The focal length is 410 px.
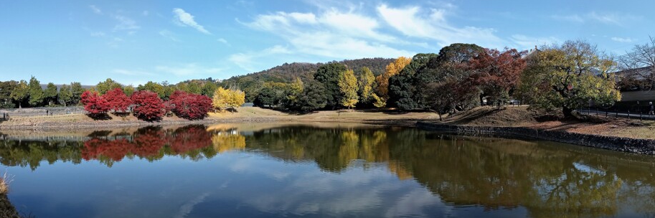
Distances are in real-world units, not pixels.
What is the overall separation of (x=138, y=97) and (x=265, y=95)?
29183 millimetres

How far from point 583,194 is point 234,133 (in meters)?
31.2

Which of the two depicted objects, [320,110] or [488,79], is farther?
[320,110]

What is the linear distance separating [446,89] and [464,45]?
634 inches

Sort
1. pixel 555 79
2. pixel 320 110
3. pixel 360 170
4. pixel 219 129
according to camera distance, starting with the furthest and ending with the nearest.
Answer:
pixel 320 110, pixel 219 129, pixel 555 79, pixel 360 170

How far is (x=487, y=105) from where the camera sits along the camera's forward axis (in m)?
48.5

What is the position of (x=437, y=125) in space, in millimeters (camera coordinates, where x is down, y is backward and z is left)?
(1564, -39654, -10652)

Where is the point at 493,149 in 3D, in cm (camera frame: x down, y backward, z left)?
(233, -2349, -958)

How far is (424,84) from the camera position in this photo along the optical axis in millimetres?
49935

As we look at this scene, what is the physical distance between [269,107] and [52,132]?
40.5m

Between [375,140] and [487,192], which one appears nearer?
[487,192]

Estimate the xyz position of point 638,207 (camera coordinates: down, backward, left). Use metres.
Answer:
(2.58, -10.66, -8.13)

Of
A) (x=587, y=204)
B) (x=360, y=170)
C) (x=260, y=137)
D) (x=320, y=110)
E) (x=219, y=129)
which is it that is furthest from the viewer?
(x=320, y=110)

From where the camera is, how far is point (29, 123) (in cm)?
4451

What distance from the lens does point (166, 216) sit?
1038 centimetres

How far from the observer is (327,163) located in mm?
19340

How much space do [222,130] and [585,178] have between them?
34601 millimetres

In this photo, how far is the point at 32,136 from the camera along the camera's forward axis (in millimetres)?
34978

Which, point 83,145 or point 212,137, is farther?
point 212,137

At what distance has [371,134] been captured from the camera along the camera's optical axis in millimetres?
35193

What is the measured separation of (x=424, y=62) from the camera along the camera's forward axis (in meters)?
64.5

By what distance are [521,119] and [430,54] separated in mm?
37092

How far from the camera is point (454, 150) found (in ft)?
76.6
